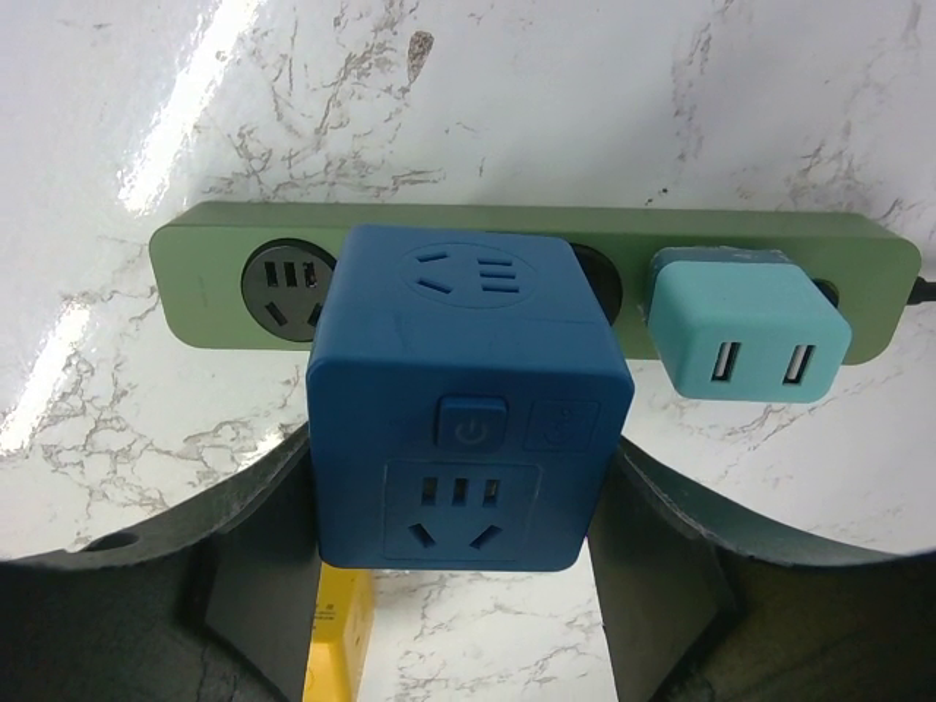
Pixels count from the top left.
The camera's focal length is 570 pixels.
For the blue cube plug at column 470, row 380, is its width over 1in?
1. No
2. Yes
2
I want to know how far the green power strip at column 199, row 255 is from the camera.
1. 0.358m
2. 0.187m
2
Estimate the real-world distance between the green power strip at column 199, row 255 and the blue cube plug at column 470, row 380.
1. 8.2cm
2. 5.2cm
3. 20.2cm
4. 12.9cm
4
